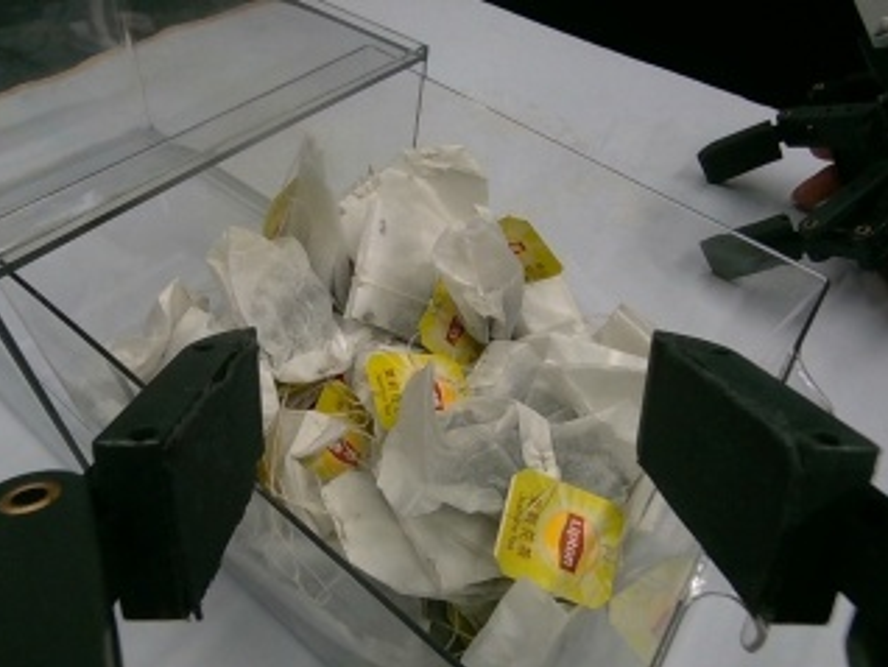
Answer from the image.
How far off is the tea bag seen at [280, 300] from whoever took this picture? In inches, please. 7.4 inches
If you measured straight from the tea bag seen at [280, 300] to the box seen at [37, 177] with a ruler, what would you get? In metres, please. 0.212 metres
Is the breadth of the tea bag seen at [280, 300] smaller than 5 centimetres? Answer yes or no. yes
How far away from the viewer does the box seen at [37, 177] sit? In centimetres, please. 31.6 centimetres
